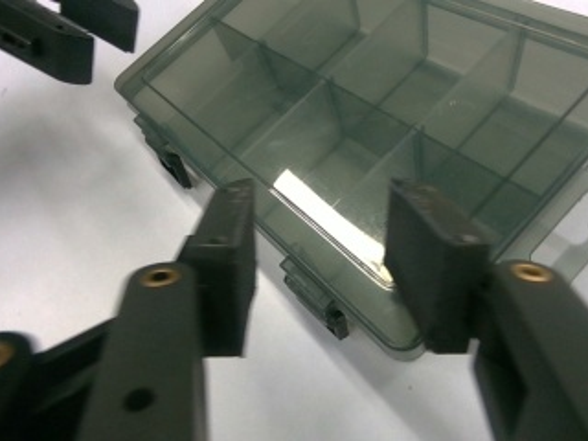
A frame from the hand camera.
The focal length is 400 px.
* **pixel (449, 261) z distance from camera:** 0.08 metres.
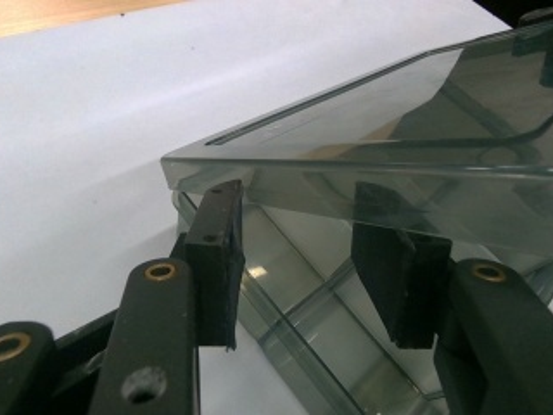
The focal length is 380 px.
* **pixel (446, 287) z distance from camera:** 0.08 metres.
